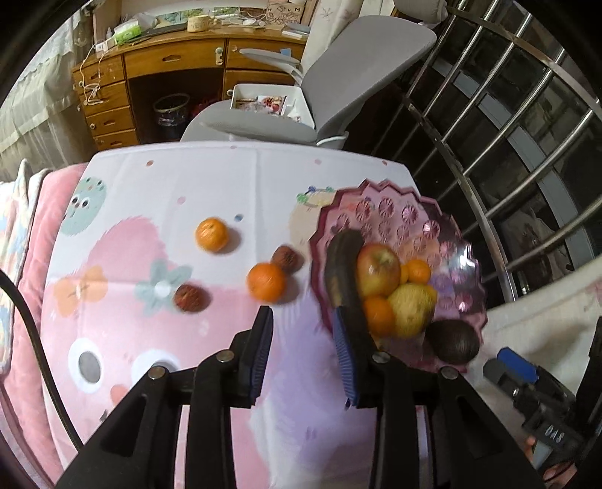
Query: Estimate the distance between the camera and the yellow pear at (410, 310).
(A) 782 mm
(B) 1446 mm
(C) 423 mm
(D) 229 mm
Result: (D)
Query: For this image, determine the depth of the pink cartoon cloth at (151, 339).
(A) 297 mm
(B) 211 mm
(C) 417 mm
Result: (B)
Query: Relative to the point at (126, 172), how far back does the grey office chair at (338, 94) sit?
(A) 360 mm
(B) 169 mm
Result: (B)
Query: Tell me how far it is between the dark banana at (340, 264) and the pink scalloped fruit bowl at (399, 211).
(A) 164 mm
(B) 105 mm
Result: (A)
Query: Work out how far the dark banana at (340, 264) is from the camera's viewpoint.
(A) 109 mm
(B) 54 mm
(C) 219 mm
Result: (C)
Query: How far back from the lens is the point at (484, 268)?
(A) 374 mm
(B) 260 mm
(C) 540 mm
Result: (A)
Query: Tell which is farther away: the apple at (378, 268) or the point at (154, 154).
(A) the apple at (378, 268)
(B) the point at (154, 154)
Result: (B)
Query: Between the dark avocado at (453, 340) and the pink cartoon cloth at (151, 339), what's the distance?
(A) 632 mm
(B) 1190 mm
(C) 179 mm
(D) 336 mm
Result: (D)
